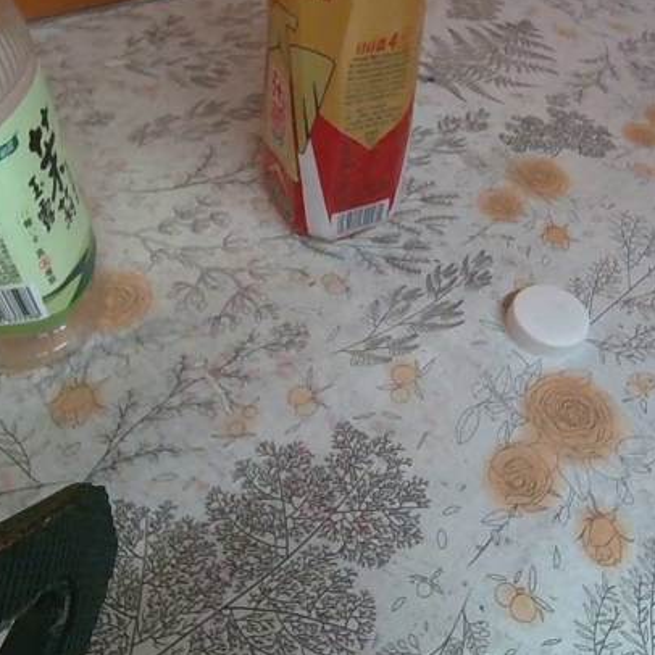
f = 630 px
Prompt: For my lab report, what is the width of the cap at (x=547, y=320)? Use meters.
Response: 0.041

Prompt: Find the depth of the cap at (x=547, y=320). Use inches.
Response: 12.1

